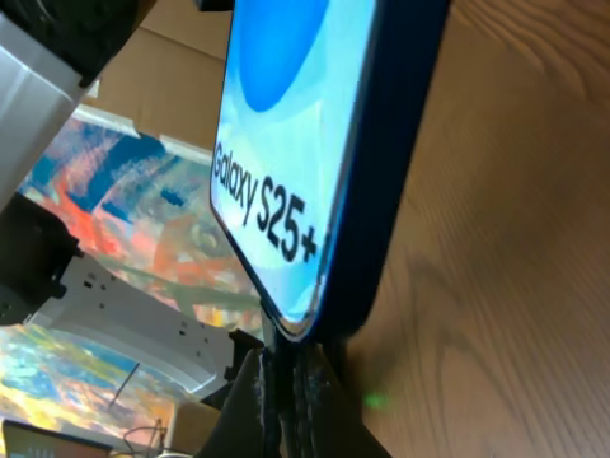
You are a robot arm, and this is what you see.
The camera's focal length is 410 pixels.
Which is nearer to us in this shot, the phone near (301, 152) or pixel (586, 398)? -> the phone near (301, 152)
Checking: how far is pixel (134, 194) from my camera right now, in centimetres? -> about 98.4 cm
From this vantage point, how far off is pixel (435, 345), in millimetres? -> about 397 mm
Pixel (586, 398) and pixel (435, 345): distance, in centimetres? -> about 14.1 cm
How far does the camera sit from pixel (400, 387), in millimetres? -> about 424 mm
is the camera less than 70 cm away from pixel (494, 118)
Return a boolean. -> true
